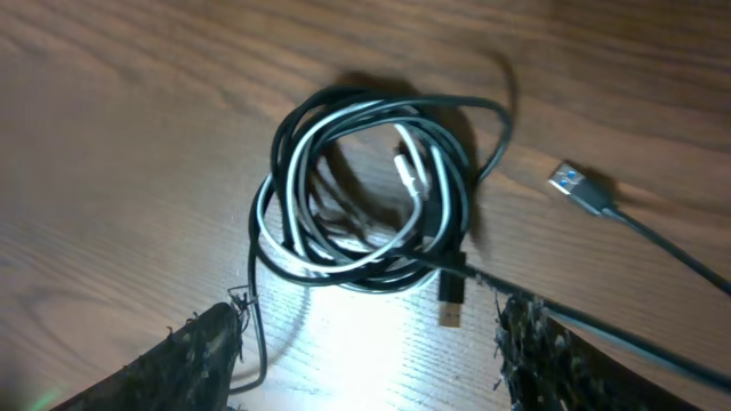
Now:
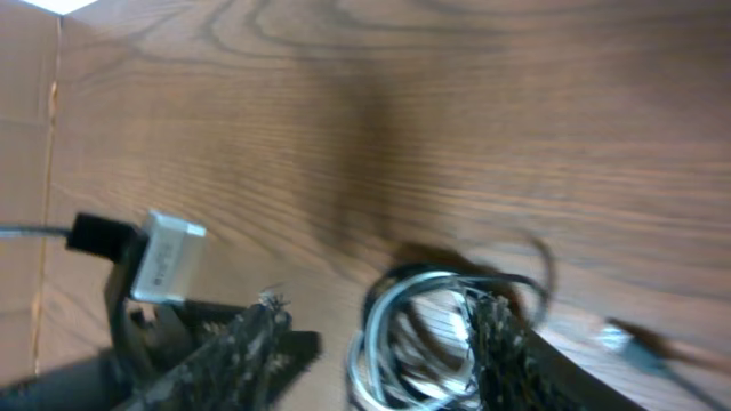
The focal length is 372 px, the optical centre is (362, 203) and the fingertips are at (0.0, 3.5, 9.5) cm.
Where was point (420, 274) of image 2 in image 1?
[356, 105]
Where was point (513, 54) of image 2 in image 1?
out of view
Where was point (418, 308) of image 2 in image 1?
[344, 152]
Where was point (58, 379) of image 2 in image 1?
out of view
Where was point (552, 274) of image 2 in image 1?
[514, 110]
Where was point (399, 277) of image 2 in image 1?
[325, 110]
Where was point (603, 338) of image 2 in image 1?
[555, 181]
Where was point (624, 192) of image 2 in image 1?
[620, 13]
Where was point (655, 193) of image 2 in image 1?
[652, 16]
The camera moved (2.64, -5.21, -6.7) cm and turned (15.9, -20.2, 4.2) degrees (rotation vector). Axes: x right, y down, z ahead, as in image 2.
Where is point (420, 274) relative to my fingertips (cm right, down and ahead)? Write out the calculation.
Same point in image 1: (356, 105)
Lens distortion: small
Without the rotation = (356, 105) rotated by (-15.9, 20.2, -4.2) degrees = (487, 205)
Disparity in y = 205 − 274 = -69 px
Pixels from centre = 205 − 203 = 2 px
Depth = (focal length × move down − pixels from centre × move ahead) ÷ disparity = (372 × (-5.21) − 2 × (-6.7)) ÷ (-69) = (-1938.12 − (-13.4)) ÷ (-69) = -1924.72 ÷ (-69) = 27.9 cm
Right of the camera = (x − centre x) × depth ÷ focal length = (420 − 362) × 27.9 ÷ 372 = 4.3 cm
Down from the camera = (y − centre y) × depth ÷ focal length = (274 − 203) × 27.9 ÷ 372 = 5.3 cm
From the fingertips = (right, down, depth) − fingertips = (4.3, 5.3, 27.9) − (0.0, 3.5, 9.5) = (4.3, 1.8, 18.4) cm
Would closing now pinch that exact spot? no
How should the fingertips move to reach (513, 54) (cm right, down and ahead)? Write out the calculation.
Same point in image 1: out of view, so can't triangulate
Depth by eye ≈ 25.1 cm
Right of the camera ≈ 10.3 cm
Down from the camera ≈ -10.2 cm
From the fingertips = (right, down, depth) − fingertips = (10.3, -10.2, 25.1) − (0.0, 3.5, 9.5) = (10.3, -13.7, 15.6) cm
Would closing now pinch that exact spot? no
